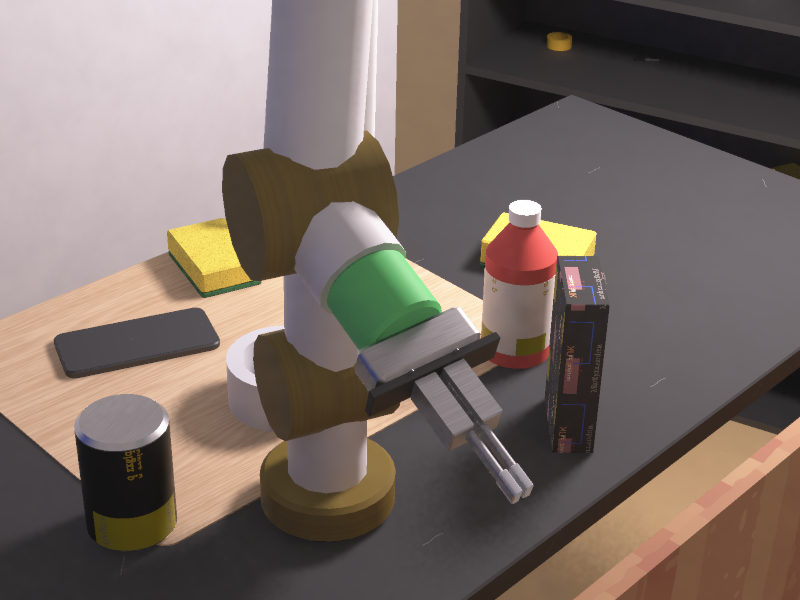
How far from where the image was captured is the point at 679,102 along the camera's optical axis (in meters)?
2.54

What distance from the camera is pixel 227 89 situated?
77.52 inches

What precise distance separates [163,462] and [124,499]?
42 mm

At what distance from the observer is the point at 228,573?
1155mm

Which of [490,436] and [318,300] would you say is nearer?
[490,436]

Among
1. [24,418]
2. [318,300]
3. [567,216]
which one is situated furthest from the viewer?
[567,216]

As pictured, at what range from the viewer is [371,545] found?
118.6 centimetres

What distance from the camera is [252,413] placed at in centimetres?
130.7

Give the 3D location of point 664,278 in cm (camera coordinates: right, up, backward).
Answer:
(28.5, 2.3, -155.7)

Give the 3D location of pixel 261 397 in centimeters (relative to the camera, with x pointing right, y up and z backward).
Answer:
(-11.3, -8.0, -117.9)

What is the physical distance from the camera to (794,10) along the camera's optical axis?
2392mm

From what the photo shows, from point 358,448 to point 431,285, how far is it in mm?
388

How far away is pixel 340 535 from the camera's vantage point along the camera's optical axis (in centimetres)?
117.9

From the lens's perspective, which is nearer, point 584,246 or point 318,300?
point 318,300

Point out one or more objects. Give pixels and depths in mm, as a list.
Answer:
- bottle (520, 288): 1355 mm
- phone (135, 342): 1416 mm

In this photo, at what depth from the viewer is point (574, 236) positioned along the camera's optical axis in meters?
1.56

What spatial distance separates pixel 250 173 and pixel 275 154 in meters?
0.03

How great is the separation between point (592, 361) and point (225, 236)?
0.48 m
